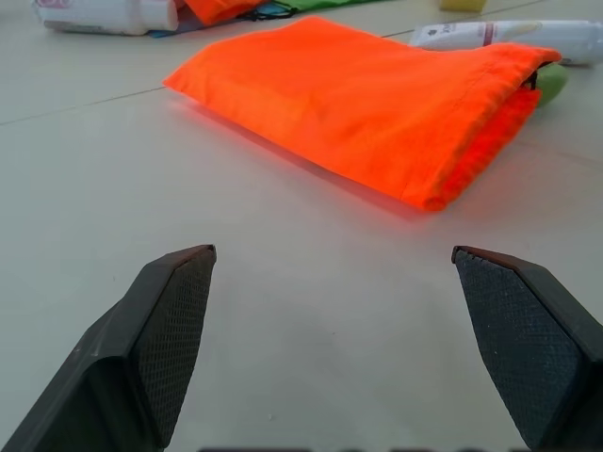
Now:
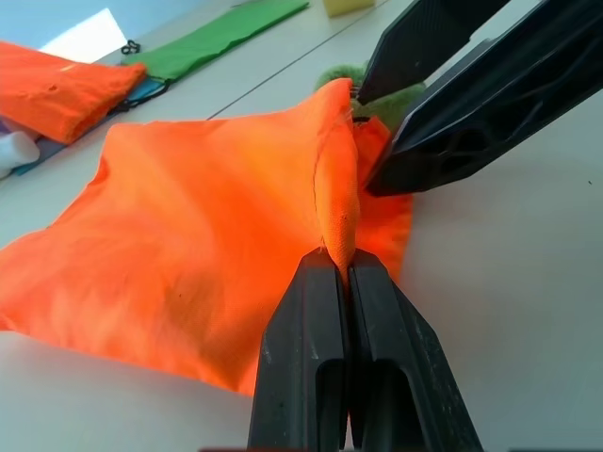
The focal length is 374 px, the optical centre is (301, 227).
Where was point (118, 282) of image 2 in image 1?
[331, 101]
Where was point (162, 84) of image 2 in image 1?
[287, 10]
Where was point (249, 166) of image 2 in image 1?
[419, 67]
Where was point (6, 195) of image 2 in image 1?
[147, 47]
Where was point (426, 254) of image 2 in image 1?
[527, 154]
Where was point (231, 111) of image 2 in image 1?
hidden
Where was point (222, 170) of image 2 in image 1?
[397, 65]
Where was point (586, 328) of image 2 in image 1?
out of view
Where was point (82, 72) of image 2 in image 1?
out of view
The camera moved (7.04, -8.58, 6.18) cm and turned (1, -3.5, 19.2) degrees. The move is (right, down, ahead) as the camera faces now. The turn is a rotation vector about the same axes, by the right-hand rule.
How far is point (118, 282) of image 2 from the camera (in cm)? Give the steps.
Same point in image 1: (331, 101)
Lens distortion: small
Corrected for the turn = (331, 101) rotated by (-1, 3.5, -19.2) degrees = (311, 101)
Shift in x = 311 − 118 = 193 px
Pixels from centre = 311 − 301 = 10 px
Depth = (focal length × move right − pixels from centre × move ahead) / shift = (374 × 7.04 − 10 × 6.18) / 193 = (2632.96 − 61.8) / 193 = 2571.16 / 193 = 13.3 cm
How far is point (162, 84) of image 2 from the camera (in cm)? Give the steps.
Same point in image 1: (287, 10)
Lens distortion: small
Corrected for the turn = (287, 10) rotated by (-1, 3.5, -19.2) degrees = (241, 32)
Shift in x = 241 − 162 = 79 px
Pixels from centre = 241 − 301 = -60 px
Depth = (focal length × move right − pixels from centre × move ahead) / shift = (374 × 7.04 − (-60) × 6.18) / 79 = (2632.96 − (-370.8)) / 79 = 3003.76 / 79 = 38.0 cm
